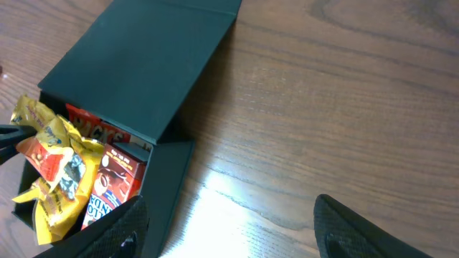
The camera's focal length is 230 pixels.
Query: Would cropping away the right half of the photo leave the part of the yellow snack bag at pixel (x=32, y=114) in it? Return JSON.
Result: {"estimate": "yes"}
Query: To slide the yellow snack bag at pixel (x=32, y=114) away from the centre of the photo, which side of it should I push, left or right? Return JSON.
Result: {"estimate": "right"}
Query: Judged from the camera's view, is the sentence 'the yellow cracker packet at pixel (x=61, y=201) is not on the gripper's right' true or false? Return JSON.
Result: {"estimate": "true"}
